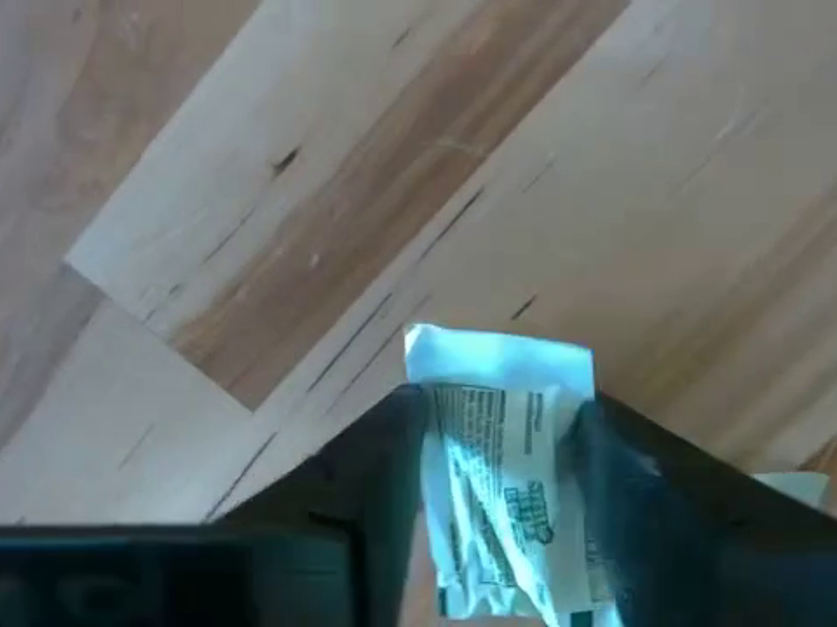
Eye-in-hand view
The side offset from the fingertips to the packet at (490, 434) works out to 3 mm to the left.
